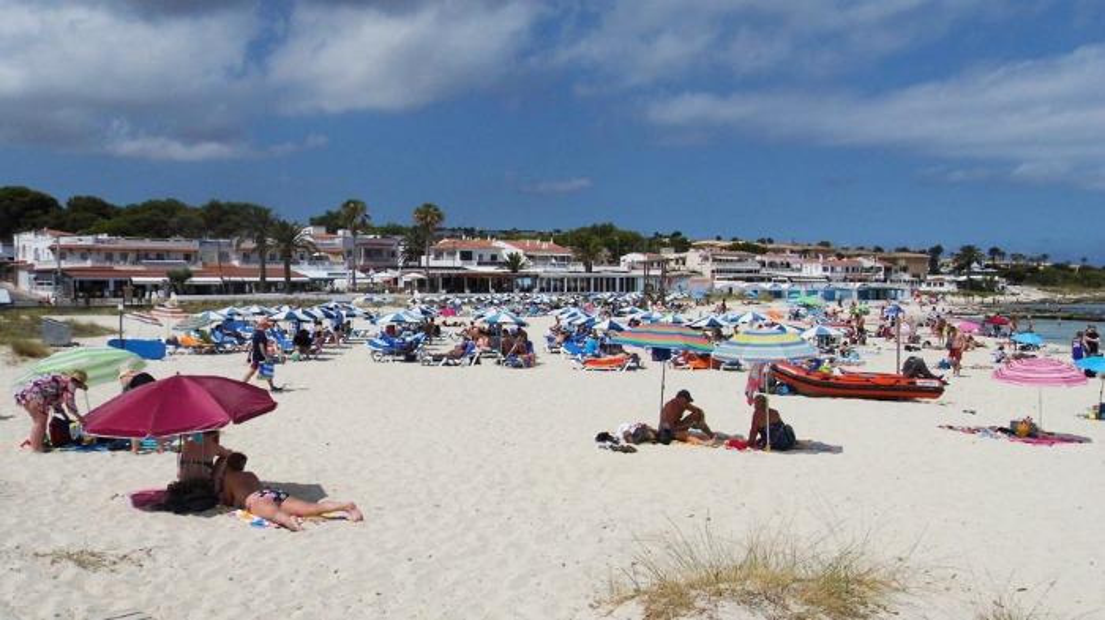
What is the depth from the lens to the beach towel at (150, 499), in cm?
724.6
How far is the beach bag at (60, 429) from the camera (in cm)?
909.4
